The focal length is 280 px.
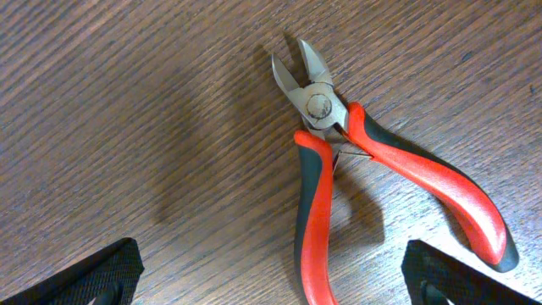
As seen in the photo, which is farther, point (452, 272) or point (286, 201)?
point (286, 201)

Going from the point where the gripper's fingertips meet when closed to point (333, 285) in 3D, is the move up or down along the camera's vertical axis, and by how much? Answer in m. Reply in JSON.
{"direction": "down", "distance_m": 0.020}

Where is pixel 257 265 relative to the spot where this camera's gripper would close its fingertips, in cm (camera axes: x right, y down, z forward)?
(-0.4, 1.1, 1.5)

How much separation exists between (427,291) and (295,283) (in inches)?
1.90

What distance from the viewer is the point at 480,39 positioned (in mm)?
95

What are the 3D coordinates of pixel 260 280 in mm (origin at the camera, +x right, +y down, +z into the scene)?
(-3, 52, 111)

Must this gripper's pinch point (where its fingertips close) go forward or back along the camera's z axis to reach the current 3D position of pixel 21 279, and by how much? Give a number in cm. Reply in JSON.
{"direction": "forward", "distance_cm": 1.8}

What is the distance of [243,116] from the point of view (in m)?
0.100

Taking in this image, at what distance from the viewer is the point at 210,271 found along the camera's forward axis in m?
0.111

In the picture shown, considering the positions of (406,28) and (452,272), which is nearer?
(452,272)

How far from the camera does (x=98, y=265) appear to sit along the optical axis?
7.3cm

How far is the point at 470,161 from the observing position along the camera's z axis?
102 mm

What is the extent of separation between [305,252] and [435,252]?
0.040 meters

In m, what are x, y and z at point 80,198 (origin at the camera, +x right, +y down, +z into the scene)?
(-0.074, 0.018, 0.107)

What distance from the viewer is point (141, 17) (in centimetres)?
9.5

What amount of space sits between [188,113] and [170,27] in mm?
31

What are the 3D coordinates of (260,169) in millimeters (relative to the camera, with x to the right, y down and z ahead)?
(-3, 7, 103)

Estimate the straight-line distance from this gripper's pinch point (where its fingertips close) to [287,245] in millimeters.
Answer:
15

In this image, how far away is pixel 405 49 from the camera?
95 mm

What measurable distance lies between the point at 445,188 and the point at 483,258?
3.5 centimetres

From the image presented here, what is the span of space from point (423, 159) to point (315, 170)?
0.118 ft

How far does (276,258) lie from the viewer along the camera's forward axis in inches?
4.29

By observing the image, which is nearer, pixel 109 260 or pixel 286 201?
pixel 109 260

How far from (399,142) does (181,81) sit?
0.078 m

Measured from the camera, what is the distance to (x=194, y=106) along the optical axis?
10.0cm
